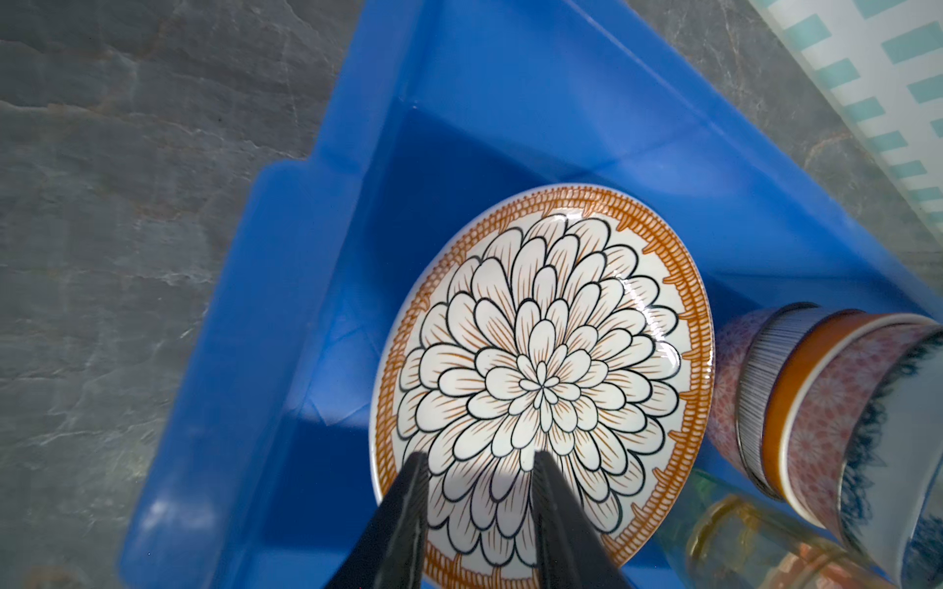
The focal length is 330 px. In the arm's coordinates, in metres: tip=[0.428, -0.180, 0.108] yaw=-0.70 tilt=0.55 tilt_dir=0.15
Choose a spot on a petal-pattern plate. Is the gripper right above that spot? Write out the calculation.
Petal-pattern plate: at (540, 367)
Spot straight below the gripper: (419, 388)
Gap right in the picture ~ 0.074 m
Gap up in the picture ~ -0.001 m
Picture right, in the arm's axes = (cos(yaw), sin(yaw)) = (cos(-0.70), sin(-0.70)) = (0.765, -0.644)
Picture up, in the arm's axes = (-sin(yaw), cos(yaw)) = (0.644, 0.765)
Move = gap right * picture right + gap up * picture up = 0.074 * (0.765, -0.644) + (-0.001) * (0.644, 0.765) = (0.056, -0.048) m
Goal = tip + move = (0.428, -0.180) + (0.056, -0.048) = (0.484, -0.228) m
Length of the move = sqrt(0.056**2 + (-0.048)**2) = 0.074 m
Lined up (within 0.02 m)? 0.074 >= 0.02, so no
